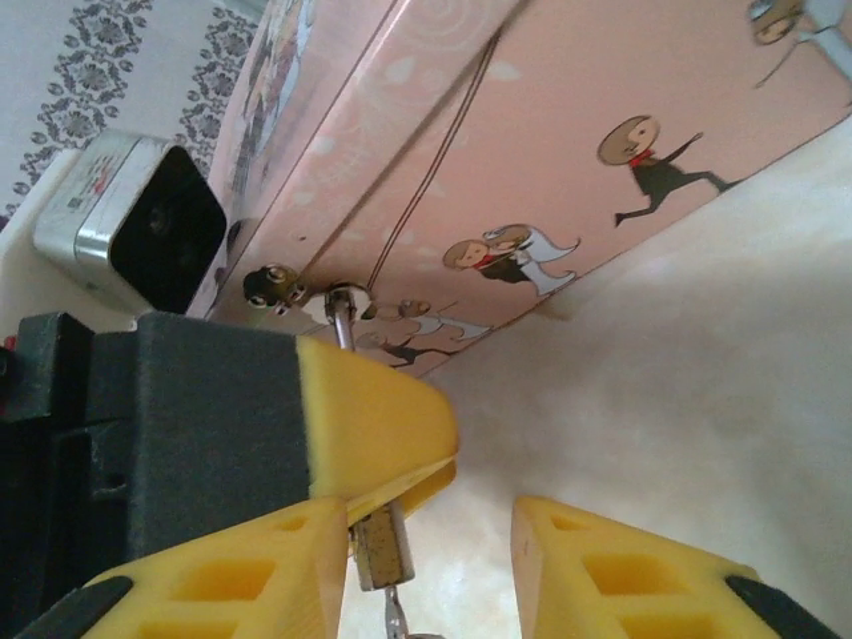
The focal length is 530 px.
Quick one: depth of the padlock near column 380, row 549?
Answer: 11.2 centimetres
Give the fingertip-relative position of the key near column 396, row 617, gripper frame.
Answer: left 0.8 centimetres, down 4.0 centimetres, forward 1.0 centimetres
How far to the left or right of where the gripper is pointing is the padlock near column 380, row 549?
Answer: left 1.1 centimetres
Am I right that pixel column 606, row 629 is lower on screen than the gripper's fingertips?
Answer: yes
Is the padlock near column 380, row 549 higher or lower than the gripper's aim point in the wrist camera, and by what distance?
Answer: down 2.0 centimetres
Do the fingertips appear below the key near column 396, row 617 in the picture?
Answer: no
